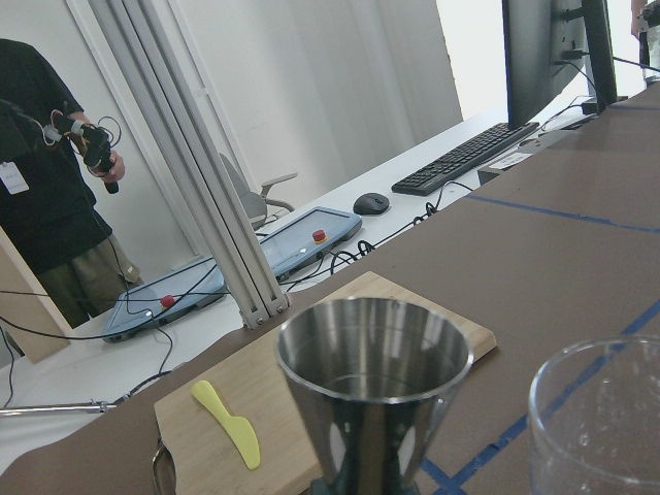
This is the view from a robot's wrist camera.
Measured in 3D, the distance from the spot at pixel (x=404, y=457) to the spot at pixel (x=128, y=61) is 53.7 cm.
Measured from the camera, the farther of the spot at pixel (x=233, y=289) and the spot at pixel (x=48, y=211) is the spot at pixel (x=48, y=211).
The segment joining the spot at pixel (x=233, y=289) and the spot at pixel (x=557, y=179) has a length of 53.1 cm.
